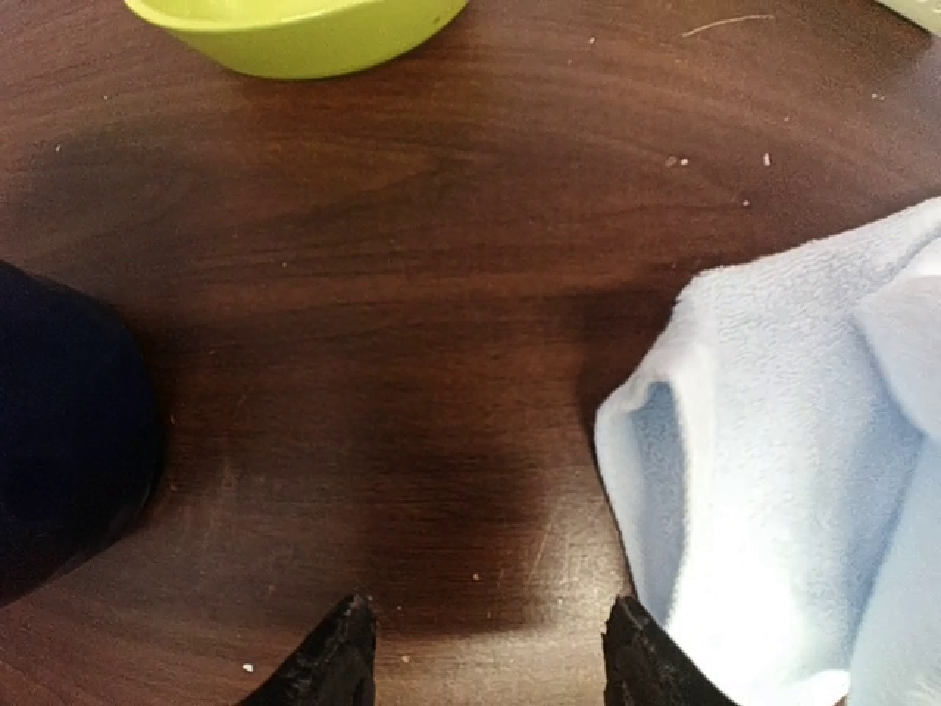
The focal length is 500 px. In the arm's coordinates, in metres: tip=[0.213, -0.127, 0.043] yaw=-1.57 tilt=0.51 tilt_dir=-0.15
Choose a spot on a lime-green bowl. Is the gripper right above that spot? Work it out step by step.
Lime-green bowl: at (259, 37)
Going straight down, the gripper lands at: (476, 571)
Error right in the image ~ -0.052 m
Error up in the image ~ 0.124 m
Image right, in the arm's axes = (cos(yaw), sin(yaw)) = (cos(-1.57), sin(-1.57)) = (0.001, -1.000)
Image up, in the arm's axes = (-sin(yaw), cos(yaw)) = (1.000, 0.001)
Move = error right * image right + error up * image up = -0.052 * (0.001, -1.000) + 0.124 * (1.000, 0.001) = (0.124, 0.052) m
Goal = tip + move = (0.213, -0.127) + (0.124, 0.052) = (0.337, -0.075) m
Distance to move = sqrt(0.124**2 + 0.052**2) = 0.134 m
Lined up (within 0.02 m)? 0.134 >= 0.02, so no
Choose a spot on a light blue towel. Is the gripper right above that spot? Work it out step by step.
Light blue towel: at (769, 441)
Going straight down, the gripper lands at: (476, 571)
Error right in the image ~ 0.088 m
Error up in the image ~ 0.034 m
Image right, in the arm's axes = (cos(yaw), sin(yaw)) = (cos(-1.57), sin(-1.57)) = (0.001, -1.000)
Image up, in the arm's axes = (-sin(yaw), cos(yaw)) = (1.000, 0.001)
Move = error right * image right + error up * image up = 0.088 * (0.001, -1.000) + 0.034 * (1.000, 0.001) = (0.034, -0.088) m
Goal = tip + move = (0.213, -0.127) + (0.034, -0.088) = (0.247, -0.215) m
Distance to move = sqrt(0.034**2 + (-0.088)**2) = 0.094 m
Lined up (within 0.02 m)? 0.094 >= 0.02, so no
